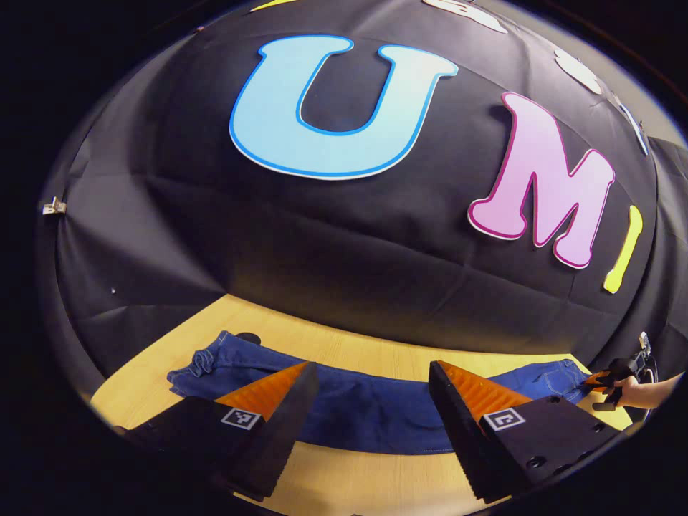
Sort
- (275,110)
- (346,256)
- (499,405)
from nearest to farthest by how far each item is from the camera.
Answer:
(499,405)
(275,110)
(346,256)

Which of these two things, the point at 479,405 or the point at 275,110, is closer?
the point at 479,405

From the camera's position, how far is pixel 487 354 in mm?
505

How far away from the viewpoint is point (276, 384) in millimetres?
111

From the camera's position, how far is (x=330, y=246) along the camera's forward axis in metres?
0.382

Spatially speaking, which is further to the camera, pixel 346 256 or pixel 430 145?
pixel 346 256

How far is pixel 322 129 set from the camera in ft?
0.925

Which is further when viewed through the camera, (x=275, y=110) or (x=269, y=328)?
(x=269, y=328)

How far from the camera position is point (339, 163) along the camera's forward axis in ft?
0.979

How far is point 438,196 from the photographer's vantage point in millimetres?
311

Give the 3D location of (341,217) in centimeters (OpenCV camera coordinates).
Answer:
(-0.5, -7.1, 35.0)

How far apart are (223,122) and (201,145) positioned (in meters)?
0.062

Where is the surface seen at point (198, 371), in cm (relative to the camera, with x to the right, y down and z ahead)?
(-25.1, 20.7, 27.8)

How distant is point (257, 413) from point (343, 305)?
1.263 ft

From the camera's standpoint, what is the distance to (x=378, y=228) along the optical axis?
1.156 ft

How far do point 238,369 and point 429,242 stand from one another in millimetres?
406

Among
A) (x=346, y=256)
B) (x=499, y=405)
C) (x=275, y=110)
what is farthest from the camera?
(x=346, y=256)

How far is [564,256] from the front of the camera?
320mm

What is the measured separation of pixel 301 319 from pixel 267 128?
0.467 metres

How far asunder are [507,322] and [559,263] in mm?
209

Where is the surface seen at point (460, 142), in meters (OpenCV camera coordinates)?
(0.170, -0.202, 0.275)

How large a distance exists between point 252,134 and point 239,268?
0.966ft

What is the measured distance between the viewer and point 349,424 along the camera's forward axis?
25.6cm
